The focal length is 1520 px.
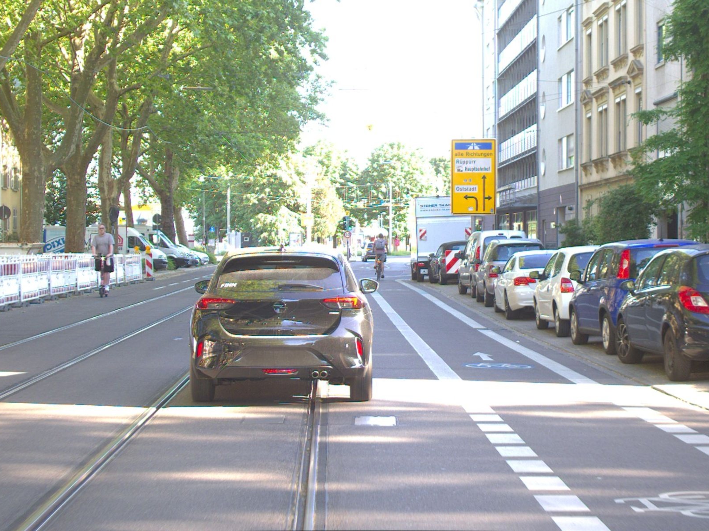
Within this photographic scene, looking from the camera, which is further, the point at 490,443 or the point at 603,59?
the point at 603,59

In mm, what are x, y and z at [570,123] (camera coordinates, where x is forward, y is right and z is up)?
(69859, 9960, 6509)

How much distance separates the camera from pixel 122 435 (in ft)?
38.5

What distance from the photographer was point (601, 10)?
61.9m

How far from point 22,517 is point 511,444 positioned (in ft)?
13.5

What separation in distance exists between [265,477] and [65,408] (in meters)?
4.54

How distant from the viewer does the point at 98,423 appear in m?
12.4

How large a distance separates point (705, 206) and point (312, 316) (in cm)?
3233

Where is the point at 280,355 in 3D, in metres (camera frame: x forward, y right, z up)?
(13.18, -0.64, -0.78)

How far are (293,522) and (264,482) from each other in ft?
4.42

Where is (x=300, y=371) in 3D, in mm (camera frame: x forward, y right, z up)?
(13112, -468, -911)

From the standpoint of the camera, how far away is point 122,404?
13879 mm

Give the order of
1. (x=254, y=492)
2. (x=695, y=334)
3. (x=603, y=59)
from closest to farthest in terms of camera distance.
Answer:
(x=254, y=492) < (x=695, y=334) < (x=603, y=59)

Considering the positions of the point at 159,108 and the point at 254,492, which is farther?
the point at 159,108

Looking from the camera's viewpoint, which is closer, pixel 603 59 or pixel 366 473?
pixel 366 473

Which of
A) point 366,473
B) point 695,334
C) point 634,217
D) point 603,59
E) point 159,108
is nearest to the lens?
point 366,473

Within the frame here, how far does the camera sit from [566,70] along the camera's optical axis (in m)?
70.9

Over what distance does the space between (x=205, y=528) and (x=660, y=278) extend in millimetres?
10830

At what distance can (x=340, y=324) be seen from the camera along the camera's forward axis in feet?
43.4

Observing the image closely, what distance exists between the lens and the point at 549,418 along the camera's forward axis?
42.4 feet

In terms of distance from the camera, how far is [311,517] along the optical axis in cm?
857

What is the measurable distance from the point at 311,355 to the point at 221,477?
361 cm

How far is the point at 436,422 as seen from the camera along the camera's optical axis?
41.3 ft
